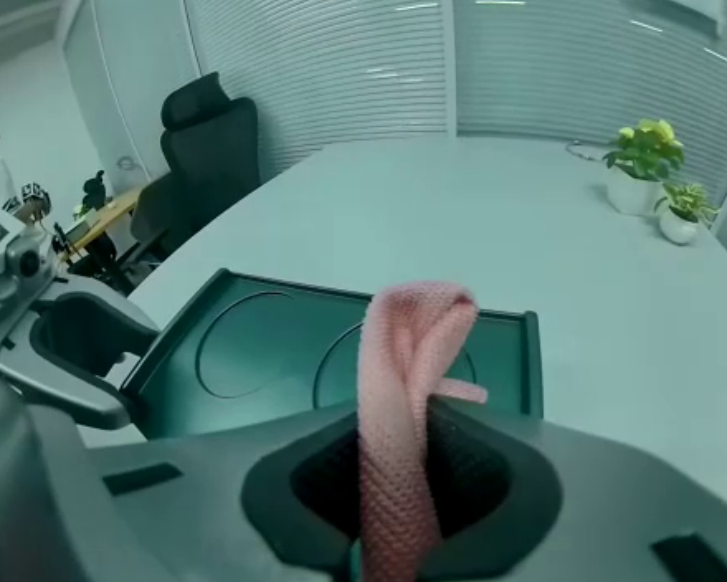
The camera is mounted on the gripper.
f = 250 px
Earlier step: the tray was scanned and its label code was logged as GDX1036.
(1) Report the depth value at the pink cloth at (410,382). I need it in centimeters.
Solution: About 9.3 cm
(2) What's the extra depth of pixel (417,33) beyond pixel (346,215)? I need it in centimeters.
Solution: About 9.9 cm
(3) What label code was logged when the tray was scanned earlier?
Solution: The logged label code was GDX1036.
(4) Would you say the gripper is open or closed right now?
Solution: The gripper looks closed on the pink cloth.
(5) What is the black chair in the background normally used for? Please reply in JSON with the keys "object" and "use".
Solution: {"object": "black chair", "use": "sitting on, usually at a desk"}
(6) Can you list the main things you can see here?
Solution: Pink cloth, green tray, table, potted plants, office chair, window blinds, robot gripper.
